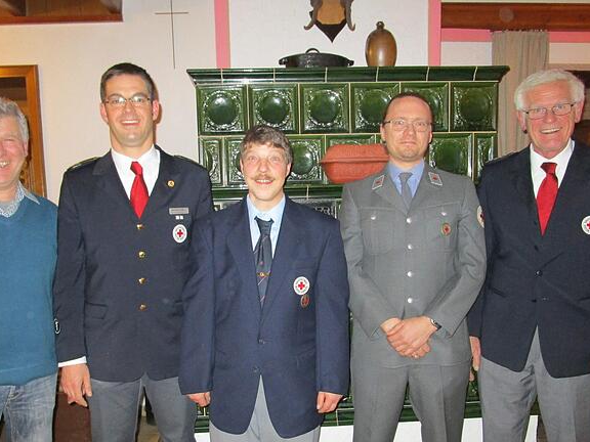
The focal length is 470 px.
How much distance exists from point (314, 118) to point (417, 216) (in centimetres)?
136

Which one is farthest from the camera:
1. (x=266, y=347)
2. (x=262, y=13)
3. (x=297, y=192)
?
(x=262, y=13)

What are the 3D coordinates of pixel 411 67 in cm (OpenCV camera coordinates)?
(71, -94, 288)

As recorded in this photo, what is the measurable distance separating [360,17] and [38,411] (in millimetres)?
3085

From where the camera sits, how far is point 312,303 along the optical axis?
1.61 m

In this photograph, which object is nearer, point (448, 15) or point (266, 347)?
point (266, 347)

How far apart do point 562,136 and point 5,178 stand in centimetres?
199

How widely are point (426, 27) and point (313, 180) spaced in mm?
1457

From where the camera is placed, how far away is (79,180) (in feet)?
5.56

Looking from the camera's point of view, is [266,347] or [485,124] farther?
[485,124]

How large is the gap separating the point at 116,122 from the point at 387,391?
1420 mm

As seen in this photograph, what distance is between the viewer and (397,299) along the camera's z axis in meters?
1.82

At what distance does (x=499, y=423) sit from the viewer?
1806 millimetres

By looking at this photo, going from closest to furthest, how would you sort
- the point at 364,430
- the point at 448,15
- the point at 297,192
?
the point at 364,430 < the point at 297,192 < the point at 448,15

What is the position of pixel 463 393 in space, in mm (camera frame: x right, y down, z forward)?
(656, 672, 1844)

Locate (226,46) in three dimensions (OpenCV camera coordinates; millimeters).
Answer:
(-492, -1260, 3392)

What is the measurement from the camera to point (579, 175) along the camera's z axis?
68.9 inches

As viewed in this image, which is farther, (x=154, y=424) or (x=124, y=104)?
(x=154, y=424)

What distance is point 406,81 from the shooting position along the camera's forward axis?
2.94m

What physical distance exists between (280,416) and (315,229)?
63cm

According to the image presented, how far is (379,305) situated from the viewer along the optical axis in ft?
5.86

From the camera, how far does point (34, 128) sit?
11.6 ft

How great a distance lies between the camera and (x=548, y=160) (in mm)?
1819
